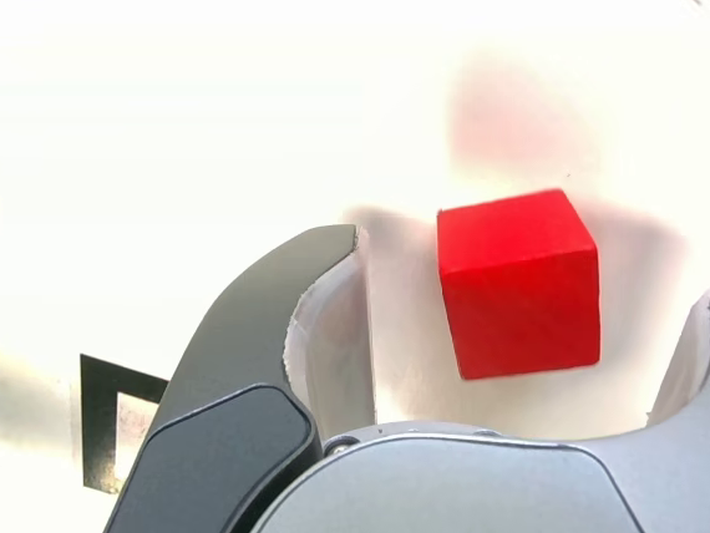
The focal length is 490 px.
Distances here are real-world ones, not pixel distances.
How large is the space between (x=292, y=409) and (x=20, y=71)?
0.153 meters

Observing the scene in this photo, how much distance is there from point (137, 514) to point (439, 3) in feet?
0.413

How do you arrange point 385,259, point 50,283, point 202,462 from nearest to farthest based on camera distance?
point 202,462
point 385,259
point 50,283

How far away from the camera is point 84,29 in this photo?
14.4 cm

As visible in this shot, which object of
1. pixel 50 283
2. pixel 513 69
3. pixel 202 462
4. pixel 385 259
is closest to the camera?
pixel 202 462

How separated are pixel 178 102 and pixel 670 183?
0.144 meters

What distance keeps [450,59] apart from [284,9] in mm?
46

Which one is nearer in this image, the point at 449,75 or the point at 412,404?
the point at 449,75

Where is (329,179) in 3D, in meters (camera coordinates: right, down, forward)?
(-0.008, -0.027, 0.151)

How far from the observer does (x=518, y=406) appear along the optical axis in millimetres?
180

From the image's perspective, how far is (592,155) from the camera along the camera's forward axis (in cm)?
13.3

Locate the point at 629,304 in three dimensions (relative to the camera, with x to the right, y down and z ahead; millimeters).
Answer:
(87, 12, 152)

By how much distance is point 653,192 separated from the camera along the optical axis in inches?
5.28

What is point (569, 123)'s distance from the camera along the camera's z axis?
130 mm

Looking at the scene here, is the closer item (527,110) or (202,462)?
(202,462)

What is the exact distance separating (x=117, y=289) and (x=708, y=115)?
0.202m

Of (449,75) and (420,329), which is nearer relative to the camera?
(449,75)

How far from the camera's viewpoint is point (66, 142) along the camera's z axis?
16.4 cm

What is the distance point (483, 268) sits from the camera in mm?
115

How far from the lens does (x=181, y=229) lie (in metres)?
0.172

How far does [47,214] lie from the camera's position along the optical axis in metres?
0.181

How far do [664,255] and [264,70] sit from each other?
0.129m

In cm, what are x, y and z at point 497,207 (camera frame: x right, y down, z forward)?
(4.0, -1.7, 13.8)
